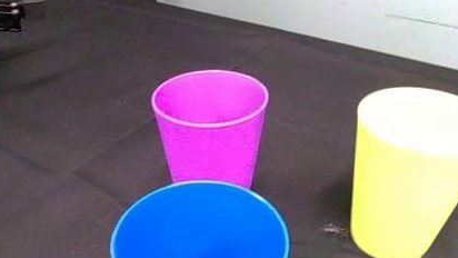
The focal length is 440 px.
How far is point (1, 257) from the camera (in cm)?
26.3
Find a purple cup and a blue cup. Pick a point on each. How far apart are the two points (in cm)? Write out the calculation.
Purple cup: at (208, 111), depth ~ 27.8 cm
Blue cup: at (201, 246), depth ~ 19.9 cm
Difference in the image plane ~ 7.3 cm
Depth difference = 27.8 - 19.9 = 7.9 cm
Total distance = sqrt(difference in the image plane**2 + depth difference**2) = sqrt(7.3**2 + 7.9**2) = 10.8 cm
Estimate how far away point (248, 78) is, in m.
0.255
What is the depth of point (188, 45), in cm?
51.2
